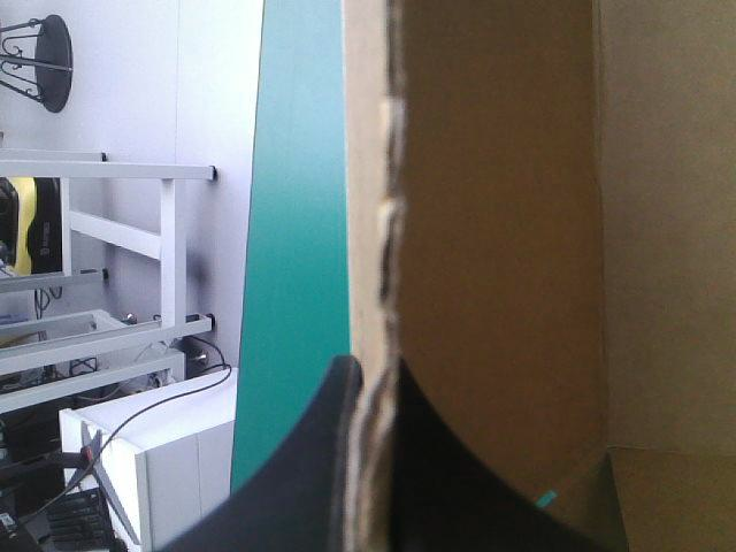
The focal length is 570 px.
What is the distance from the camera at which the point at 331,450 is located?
8.1 centimetres

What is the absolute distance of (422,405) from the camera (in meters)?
0.093

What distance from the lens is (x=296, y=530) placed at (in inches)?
2.40

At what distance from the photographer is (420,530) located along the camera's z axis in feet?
0.199

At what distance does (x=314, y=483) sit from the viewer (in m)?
0.072

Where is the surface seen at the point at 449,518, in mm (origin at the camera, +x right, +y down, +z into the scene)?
(10, 30, 64)

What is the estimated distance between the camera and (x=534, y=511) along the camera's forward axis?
0.214 feet

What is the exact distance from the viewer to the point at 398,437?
0.275 ft

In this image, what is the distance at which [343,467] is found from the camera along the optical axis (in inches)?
3.01

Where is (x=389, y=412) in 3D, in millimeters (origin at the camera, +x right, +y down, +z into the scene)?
(4, 27, 92)

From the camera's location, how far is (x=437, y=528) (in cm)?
6.1

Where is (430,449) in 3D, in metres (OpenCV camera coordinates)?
(0.010, 0.029, 0.081)
